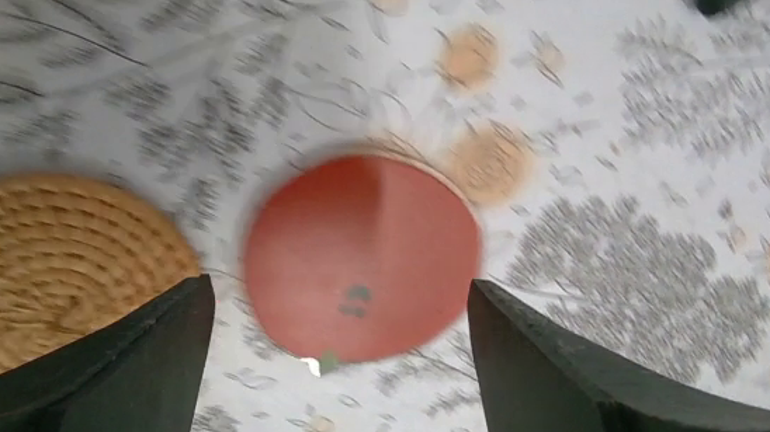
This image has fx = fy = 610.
Horizontal centring requires the woven coaster at (48, 253) to move toward the right.
The horizontal direction the woven coaster at (48, 253) must move in the image to reach the red coaster at (363, 246) is right.
